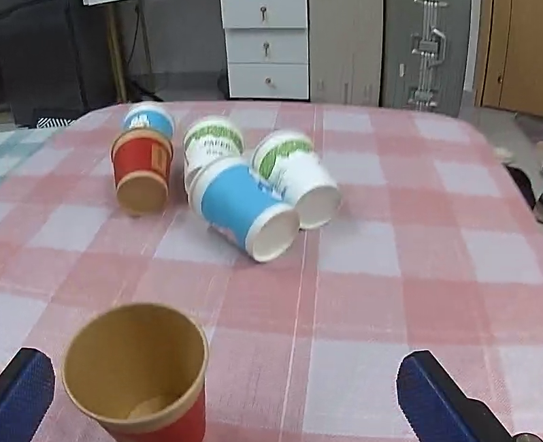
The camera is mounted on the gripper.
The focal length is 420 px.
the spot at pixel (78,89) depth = 1.91 metres.
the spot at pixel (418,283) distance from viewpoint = 0.35 metres.
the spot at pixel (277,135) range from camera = 0.44 metres.
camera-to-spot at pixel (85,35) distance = 1.84 metres.
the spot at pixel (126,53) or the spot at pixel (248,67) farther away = The spot at pixel (126,53).
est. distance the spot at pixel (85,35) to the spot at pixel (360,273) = 2.06 metres.
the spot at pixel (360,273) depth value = 0.36 metres.
